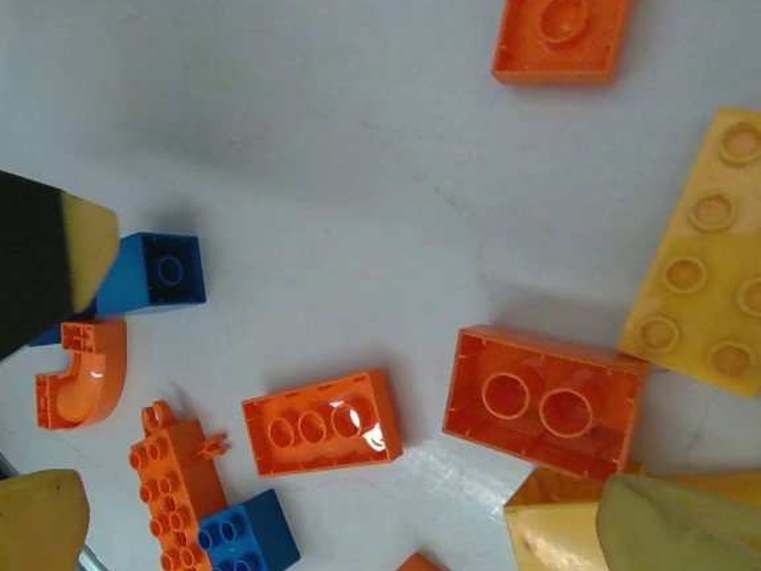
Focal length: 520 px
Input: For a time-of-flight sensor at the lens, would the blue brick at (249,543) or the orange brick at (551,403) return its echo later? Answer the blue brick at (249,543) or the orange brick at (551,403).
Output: the blue brick
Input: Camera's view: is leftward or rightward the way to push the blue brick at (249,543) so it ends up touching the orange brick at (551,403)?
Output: rightward
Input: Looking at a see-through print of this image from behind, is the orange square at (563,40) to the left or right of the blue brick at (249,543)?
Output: left
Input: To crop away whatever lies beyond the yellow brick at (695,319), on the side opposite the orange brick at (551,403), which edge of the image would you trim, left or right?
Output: right
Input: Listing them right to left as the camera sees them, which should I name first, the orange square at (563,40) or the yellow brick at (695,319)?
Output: the yellow brick
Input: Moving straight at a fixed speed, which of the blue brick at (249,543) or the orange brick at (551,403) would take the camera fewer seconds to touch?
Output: the orange brick
